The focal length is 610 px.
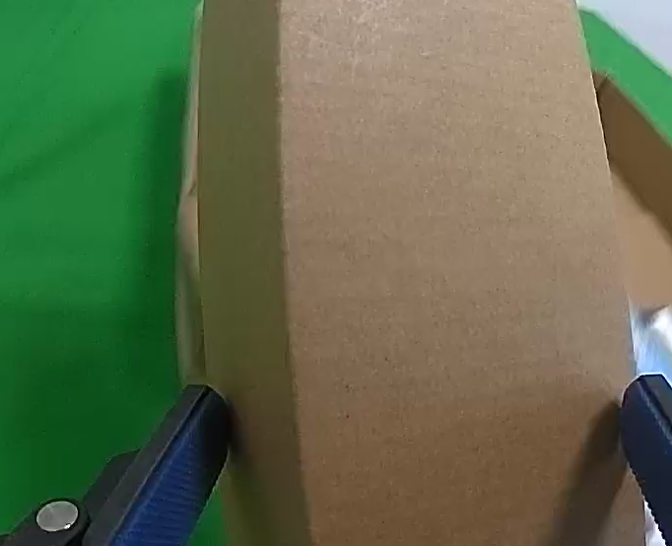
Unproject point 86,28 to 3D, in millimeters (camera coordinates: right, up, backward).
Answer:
(-303, 276, -629)

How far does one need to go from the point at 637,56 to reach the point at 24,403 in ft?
3.794

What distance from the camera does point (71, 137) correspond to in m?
0.472

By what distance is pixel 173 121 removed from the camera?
20.42 inches

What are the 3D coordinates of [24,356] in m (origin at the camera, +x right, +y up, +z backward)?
(-0.183, -0.051, -0.319)

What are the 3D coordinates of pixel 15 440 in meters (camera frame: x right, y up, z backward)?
(-0.173, -0.090, -0.282)

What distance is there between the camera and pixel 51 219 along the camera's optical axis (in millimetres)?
399

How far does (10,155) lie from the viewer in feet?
1.439

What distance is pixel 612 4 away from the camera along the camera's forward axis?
1.270 metres

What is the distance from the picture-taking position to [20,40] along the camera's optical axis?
0.579m

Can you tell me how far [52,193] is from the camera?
41.8 cm

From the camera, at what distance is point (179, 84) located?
0.570 meters

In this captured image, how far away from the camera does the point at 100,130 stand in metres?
0.486
